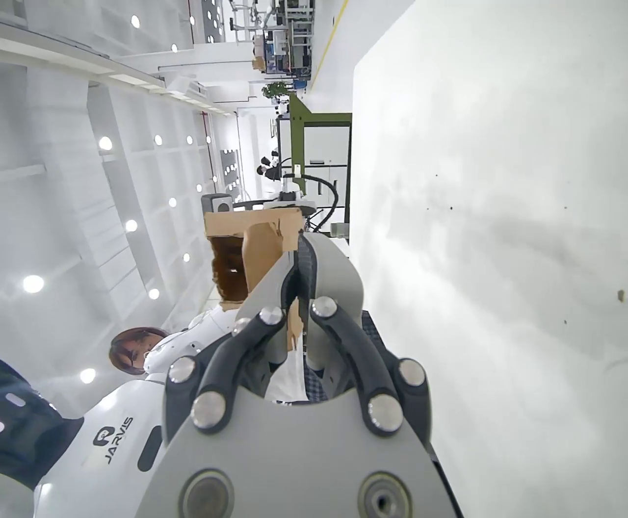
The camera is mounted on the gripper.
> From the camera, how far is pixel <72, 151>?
315 cm
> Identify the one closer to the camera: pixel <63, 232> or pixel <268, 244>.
pixel <268, 244>
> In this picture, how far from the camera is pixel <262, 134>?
590 cm
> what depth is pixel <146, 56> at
358 cm
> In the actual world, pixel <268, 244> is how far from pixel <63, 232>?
471 cm
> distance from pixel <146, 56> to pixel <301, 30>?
259 cm
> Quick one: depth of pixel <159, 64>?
372 cm
